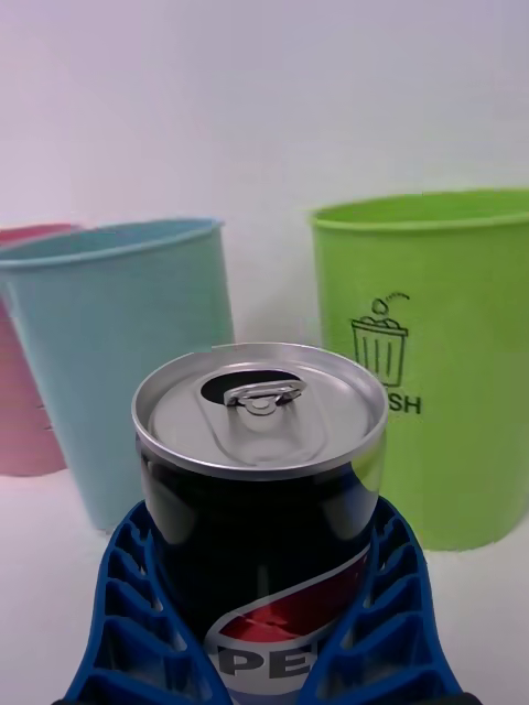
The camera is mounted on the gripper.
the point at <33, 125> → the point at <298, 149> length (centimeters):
40.7
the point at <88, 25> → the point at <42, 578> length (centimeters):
54.6
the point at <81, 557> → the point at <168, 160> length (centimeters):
40.5
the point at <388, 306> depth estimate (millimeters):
238
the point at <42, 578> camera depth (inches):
12.3
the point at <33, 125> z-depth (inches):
22.8
